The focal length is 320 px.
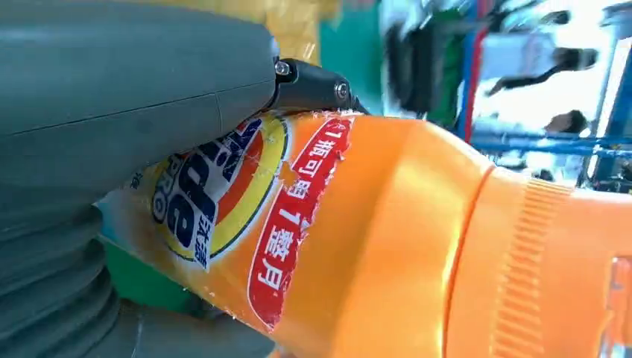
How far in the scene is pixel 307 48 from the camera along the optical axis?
1.634 feet

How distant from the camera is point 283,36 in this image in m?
0.448

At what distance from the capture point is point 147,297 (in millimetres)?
308

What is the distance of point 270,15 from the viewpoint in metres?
0.420

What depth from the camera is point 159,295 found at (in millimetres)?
318

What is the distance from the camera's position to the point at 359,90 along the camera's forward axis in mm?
713
